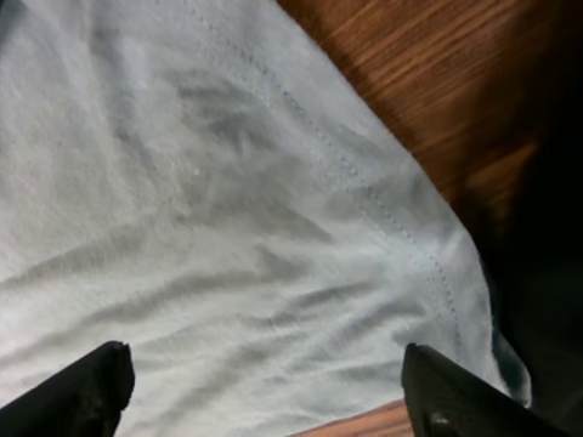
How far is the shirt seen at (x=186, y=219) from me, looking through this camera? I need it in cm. Roughly 14.6 cm from the viewpoint.
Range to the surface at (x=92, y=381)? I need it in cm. 7.3 cm or so.
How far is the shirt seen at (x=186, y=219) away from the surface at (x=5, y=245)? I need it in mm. ~101 mm
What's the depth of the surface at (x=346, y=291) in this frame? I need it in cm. Roughly 14.3 cm from the viewpoint.
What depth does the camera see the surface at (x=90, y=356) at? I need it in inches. That's 3.1 in.
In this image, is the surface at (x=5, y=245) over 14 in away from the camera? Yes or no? no
